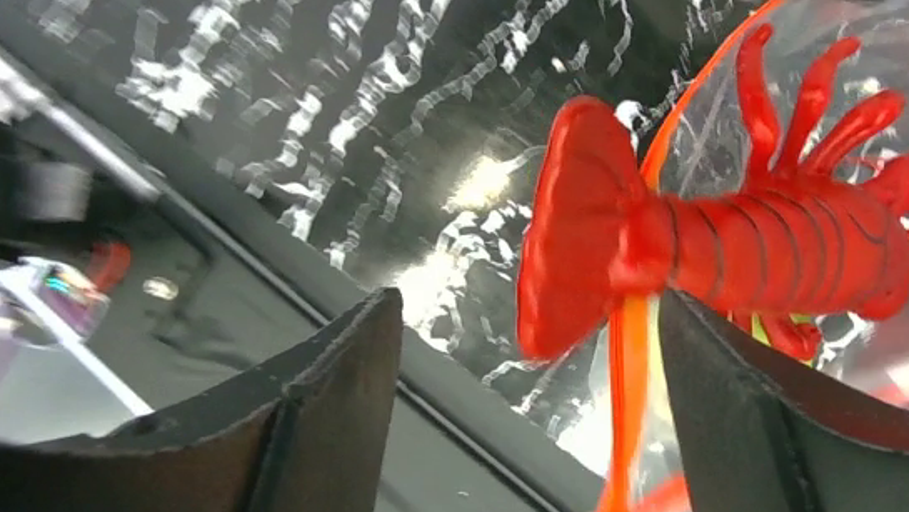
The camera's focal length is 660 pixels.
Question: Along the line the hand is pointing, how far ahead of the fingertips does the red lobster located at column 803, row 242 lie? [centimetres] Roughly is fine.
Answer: 4 centimetres

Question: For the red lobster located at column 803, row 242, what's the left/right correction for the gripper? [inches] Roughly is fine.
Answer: 3 inches right

